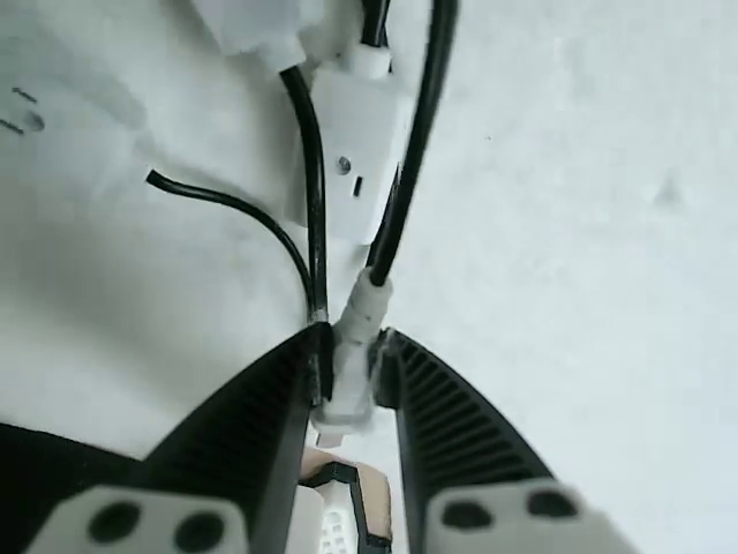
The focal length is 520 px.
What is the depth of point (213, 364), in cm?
22.7
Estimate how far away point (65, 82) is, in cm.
14.6
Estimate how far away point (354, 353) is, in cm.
13.1
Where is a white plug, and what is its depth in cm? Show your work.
Pixel: (362, 106)
Opposite edges: (355, 44), (377, 228)
Span in the image = sqrt((377 - 355)^2 + (228 - 44)^2) = 185 px
Real span ≈ 5.2 cm
Distance from the camera = focal length * real span / span in the image = 520 * 5.2 / 185 = 14.6 cm
